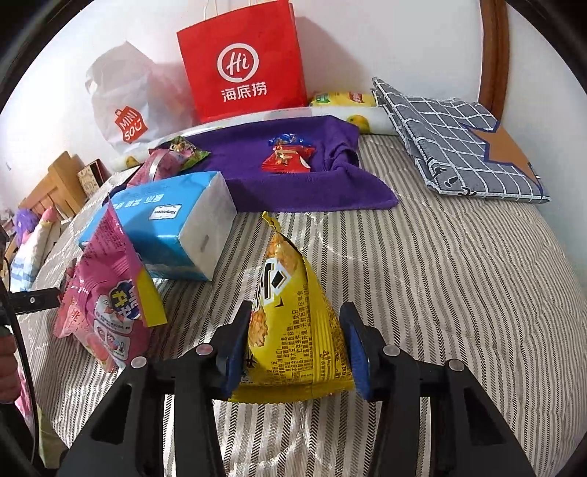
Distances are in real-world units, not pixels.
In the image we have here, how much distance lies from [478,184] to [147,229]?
0.328m

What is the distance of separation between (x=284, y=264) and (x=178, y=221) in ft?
0.297

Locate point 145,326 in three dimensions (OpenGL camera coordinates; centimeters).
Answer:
(-8.4, -4.2, -9.8)

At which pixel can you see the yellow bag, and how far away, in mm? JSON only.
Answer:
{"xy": [289, 319], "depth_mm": 88}

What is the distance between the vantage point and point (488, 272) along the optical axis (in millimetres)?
144

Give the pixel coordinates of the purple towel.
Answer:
[294, 173]

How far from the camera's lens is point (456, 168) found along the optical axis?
205 millimetres

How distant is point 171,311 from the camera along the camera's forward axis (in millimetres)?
153

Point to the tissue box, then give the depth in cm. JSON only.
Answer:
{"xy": [175, 224], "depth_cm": 13.5}

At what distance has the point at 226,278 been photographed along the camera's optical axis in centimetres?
17.1

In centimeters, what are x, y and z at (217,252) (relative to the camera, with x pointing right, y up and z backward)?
(-6.7, -0.2, -18.0)

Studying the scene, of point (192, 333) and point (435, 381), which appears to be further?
point (192, 333)

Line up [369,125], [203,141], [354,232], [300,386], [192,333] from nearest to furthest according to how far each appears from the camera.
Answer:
1. [300,386]
2. [192,333]
3. [354,232]
4. [369,125]
5. [203,141]

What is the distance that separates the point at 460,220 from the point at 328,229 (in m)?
0.143

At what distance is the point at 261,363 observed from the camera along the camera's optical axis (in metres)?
0.084

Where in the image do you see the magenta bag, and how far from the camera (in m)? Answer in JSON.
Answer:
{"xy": [106, 290], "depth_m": 0.098}

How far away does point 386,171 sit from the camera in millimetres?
257

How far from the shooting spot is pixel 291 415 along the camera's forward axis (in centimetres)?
10.2

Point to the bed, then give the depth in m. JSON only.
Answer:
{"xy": [440, 275], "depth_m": 0.151}

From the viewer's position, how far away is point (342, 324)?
0.350 feet

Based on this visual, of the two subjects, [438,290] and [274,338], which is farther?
[438,290]

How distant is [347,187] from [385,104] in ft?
0.845
